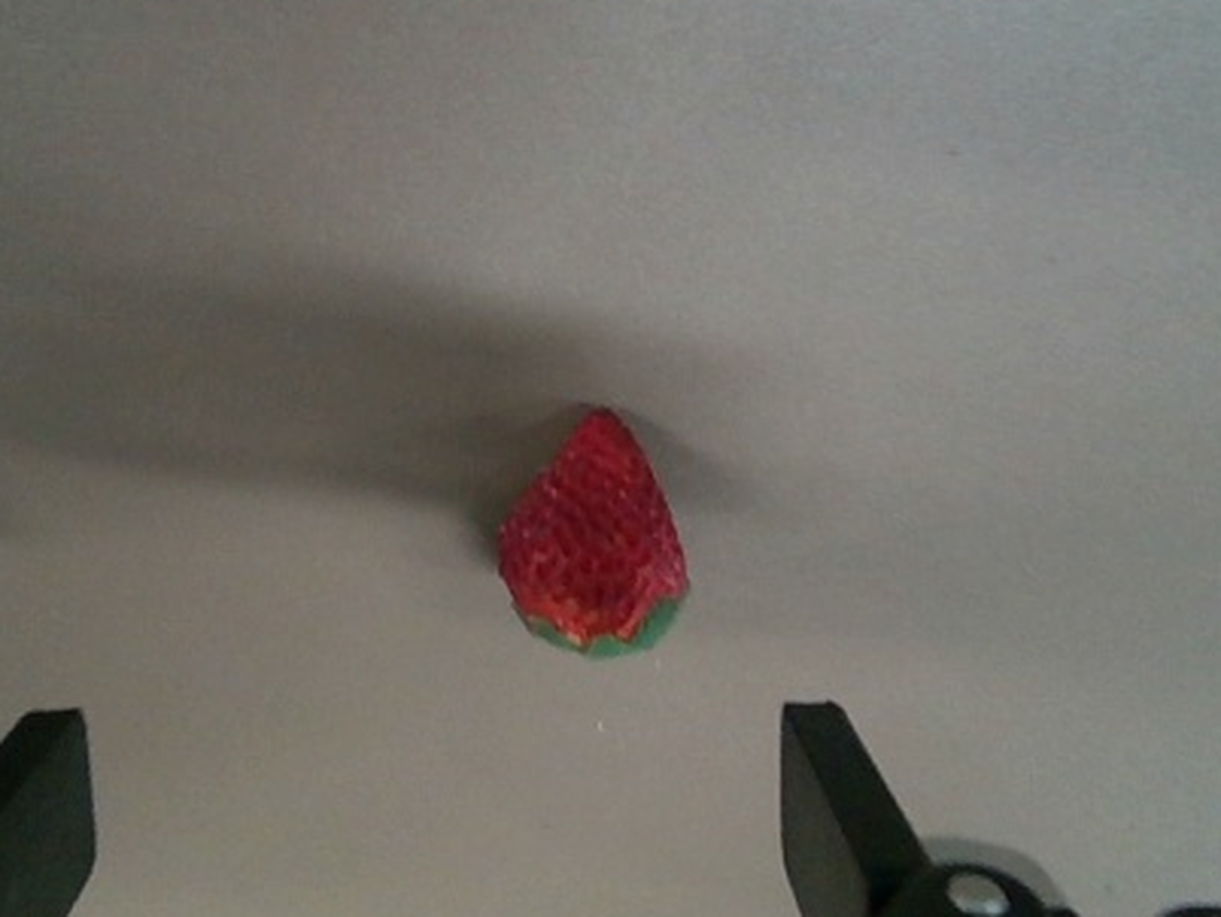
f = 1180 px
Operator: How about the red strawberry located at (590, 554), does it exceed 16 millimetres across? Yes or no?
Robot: yes
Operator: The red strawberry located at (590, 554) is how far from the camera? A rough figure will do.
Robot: around 7 inches
